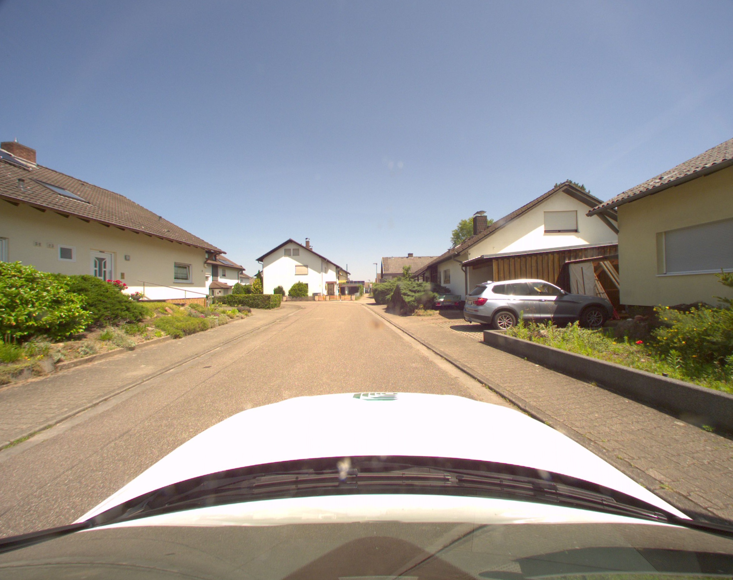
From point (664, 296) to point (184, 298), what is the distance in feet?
64.5

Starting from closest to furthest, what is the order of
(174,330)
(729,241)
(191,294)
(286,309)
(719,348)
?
(719,348)
(729,241)
(174,330)
(191,294)
(286,309)

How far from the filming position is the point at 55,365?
536cm

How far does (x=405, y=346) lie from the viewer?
7.40 m

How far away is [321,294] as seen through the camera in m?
42.6

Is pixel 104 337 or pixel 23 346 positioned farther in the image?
pixel 104 337

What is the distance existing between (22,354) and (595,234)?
21937 millimetres

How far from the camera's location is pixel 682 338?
472 cm

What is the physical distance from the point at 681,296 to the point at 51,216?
19419 millimetres

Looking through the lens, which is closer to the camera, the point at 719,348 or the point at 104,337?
the point at 719,348

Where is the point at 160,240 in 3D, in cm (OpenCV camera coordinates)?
(-1084, -244, 1410)

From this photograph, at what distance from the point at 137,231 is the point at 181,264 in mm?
4181

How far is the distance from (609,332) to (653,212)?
395 cm

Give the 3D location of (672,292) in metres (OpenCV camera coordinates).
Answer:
(8.16, 0.12, 7.44)

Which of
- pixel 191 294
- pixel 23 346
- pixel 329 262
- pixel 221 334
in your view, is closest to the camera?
pixel 23 346

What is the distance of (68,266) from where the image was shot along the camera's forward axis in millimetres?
9900

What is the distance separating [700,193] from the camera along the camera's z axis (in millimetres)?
6764

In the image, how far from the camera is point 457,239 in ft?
230

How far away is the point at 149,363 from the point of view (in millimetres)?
6222

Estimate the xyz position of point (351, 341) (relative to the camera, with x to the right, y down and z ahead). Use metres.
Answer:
(-0.60, 1.57, 8.27)

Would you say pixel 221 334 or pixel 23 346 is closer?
pixel 23 346

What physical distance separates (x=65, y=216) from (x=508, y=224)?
737 inches

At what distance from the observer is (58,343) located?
629 centimetres
